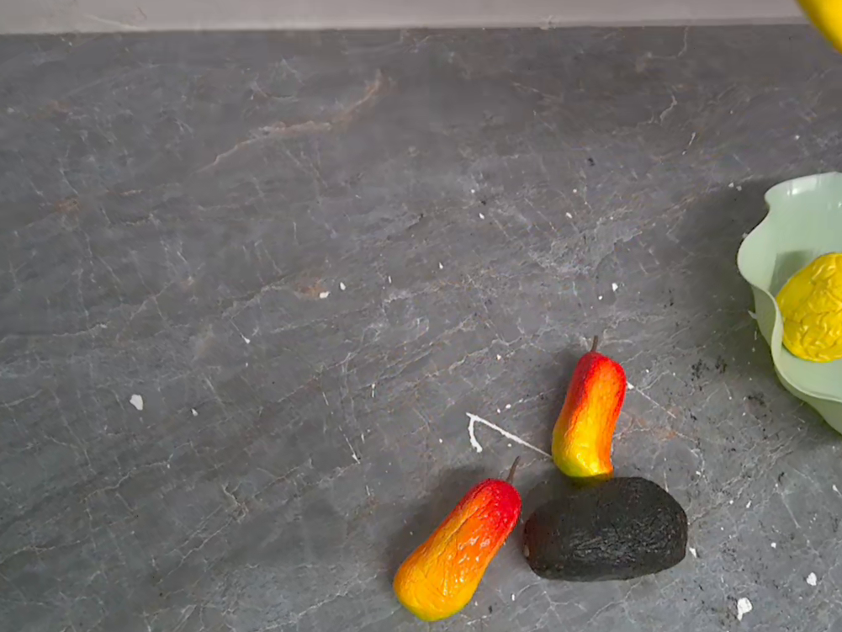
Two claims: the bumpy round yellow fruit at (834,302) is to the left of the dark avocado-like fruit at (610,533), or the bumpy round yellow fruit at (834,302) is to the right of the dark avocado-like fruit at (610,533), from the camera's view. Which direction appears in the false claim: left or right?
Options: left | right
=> left
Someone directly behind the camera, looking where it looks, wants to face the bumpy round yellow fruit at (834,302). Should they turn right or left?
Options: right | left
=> right
